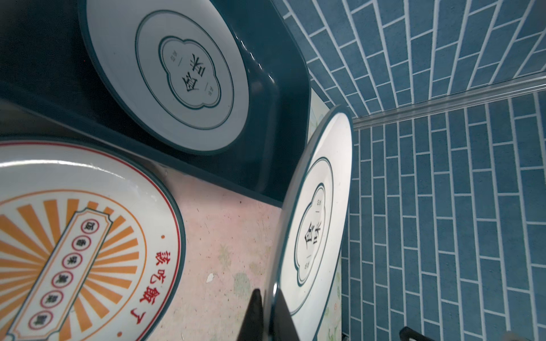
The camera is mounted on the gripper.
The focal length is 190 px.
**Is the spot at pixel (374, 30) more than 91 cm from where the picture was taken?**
No.

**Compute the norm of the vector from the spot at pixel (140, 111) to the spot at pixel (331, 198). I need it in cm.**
~19.2 cm.

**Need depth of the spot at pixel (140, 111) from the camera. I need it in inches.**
~6.7 in.

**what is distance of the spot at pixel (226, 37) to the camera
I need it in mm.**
~258 mm.

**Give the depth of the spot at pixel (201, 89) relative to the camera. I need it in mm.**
~227 mm.

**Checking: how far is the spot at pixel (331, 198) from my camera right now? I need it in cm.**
~18.7 cm.

